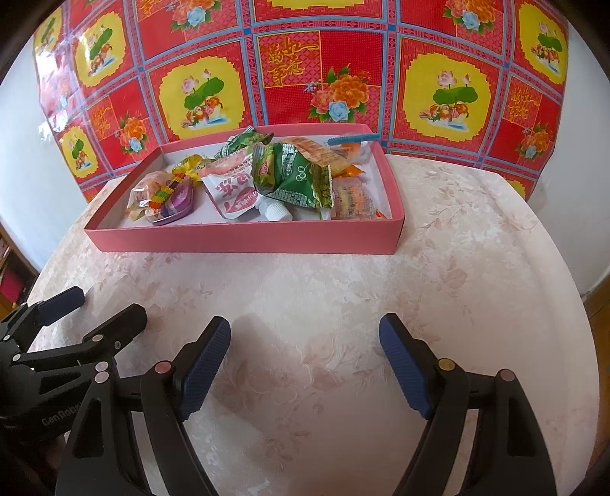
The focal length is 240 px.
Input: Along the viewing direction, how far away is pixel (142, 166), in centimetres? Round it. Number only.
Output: 23
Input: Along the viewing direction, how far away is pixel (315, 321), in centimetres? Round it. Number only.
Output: 13
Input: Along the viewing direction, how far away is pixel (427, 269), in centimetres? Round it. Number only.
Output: 14
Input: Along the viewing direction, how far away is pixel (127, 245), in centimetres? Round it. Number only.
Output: 16
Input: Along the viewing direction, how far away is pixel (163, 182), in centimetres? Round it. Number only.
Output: 18
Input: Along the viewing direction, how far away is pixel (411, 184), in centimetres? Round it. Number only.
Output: 20
